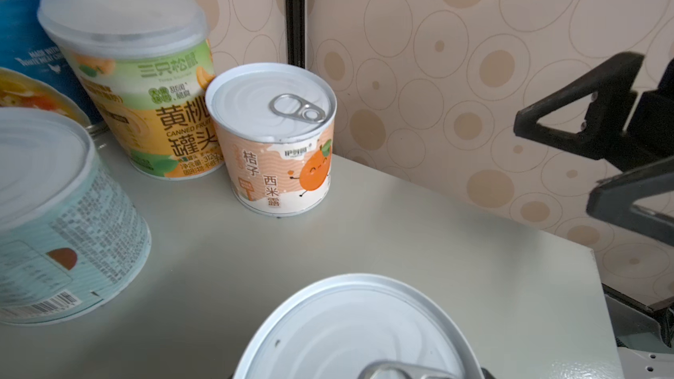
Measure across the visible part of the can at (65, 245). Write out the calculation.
Real size ≈ 9.0 cm
Opposite edges: (65, 117), (65, 320)
Size in the image = 320 - 117 = 203 px
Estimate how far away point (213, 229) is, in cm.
17.5
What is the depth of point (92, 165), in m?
0.117
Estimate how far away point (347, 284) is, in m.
0.089
